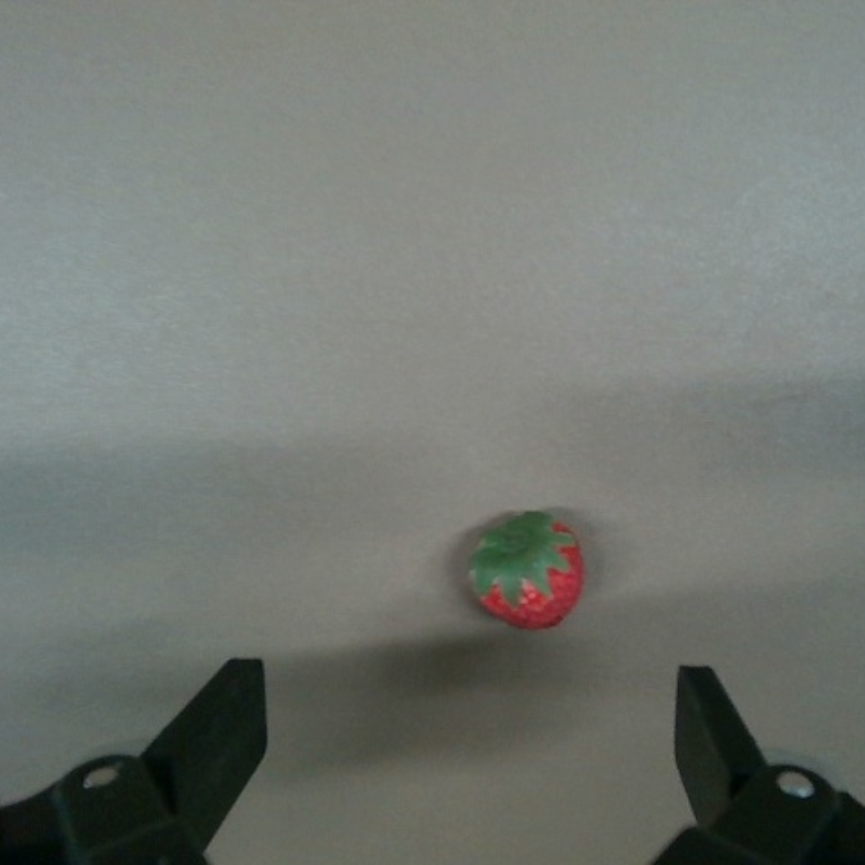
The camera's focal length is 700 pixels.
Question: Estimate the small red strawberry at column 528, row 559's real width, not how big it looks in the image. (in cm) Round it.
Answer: 3

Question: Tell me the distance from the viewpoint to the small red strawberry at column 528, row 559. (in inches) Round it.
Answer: 7

